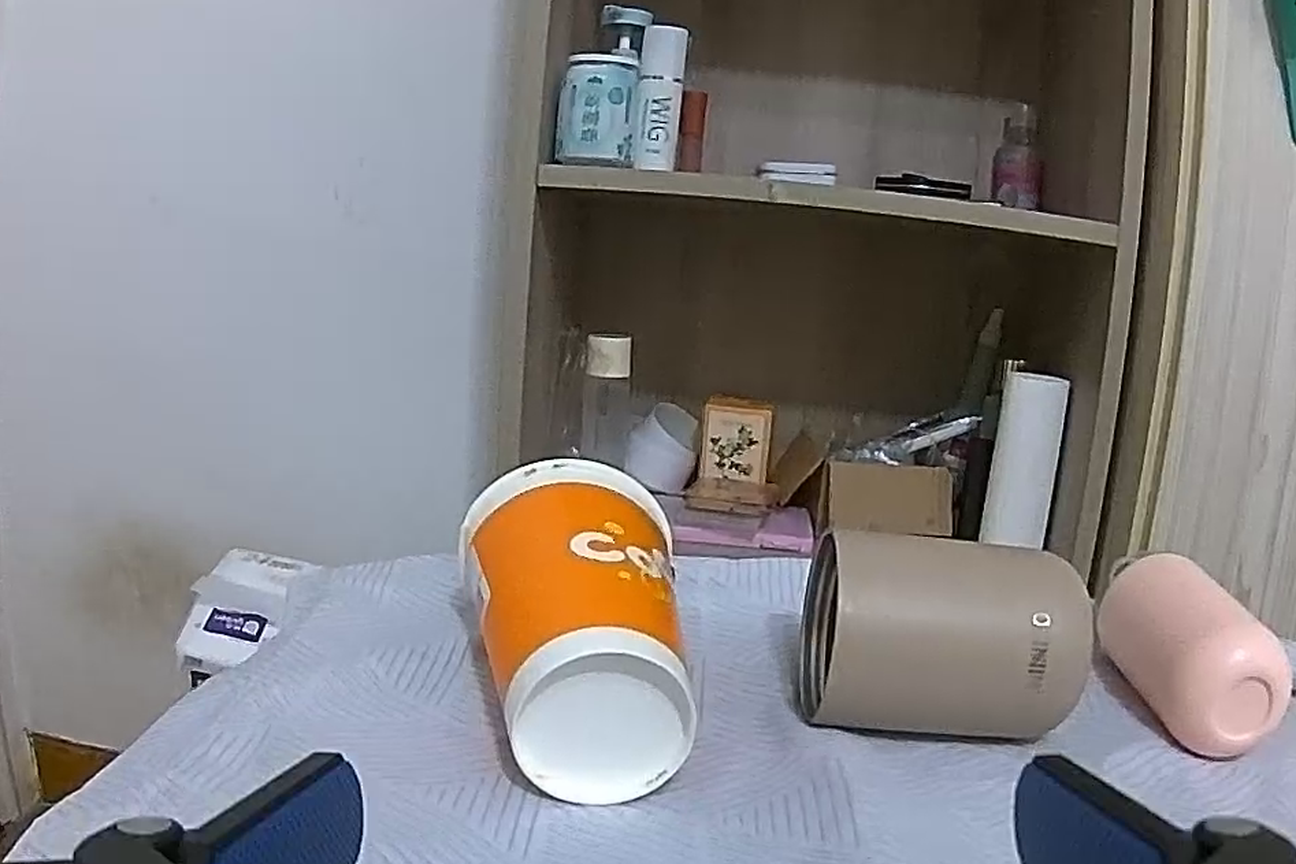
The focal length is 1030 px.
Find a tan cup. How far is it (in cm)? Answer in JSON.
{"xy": [920, 634], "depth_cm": 34.9}
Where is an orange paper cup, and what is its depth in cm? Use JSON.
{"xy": [563, 548], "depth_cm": 35.5}
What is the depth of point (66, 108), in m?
1.07
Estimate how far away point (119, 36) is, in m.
1.05
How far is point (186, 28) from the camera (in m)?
1.05
